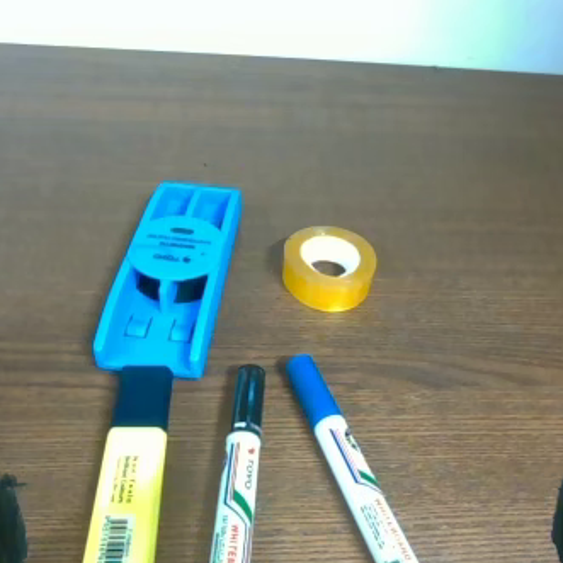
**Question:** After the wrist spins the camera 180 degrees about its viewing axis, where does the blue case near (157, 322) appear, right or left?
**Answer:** right

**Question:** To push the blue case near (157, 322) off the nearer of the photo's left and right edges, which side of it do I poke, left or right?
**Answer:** right

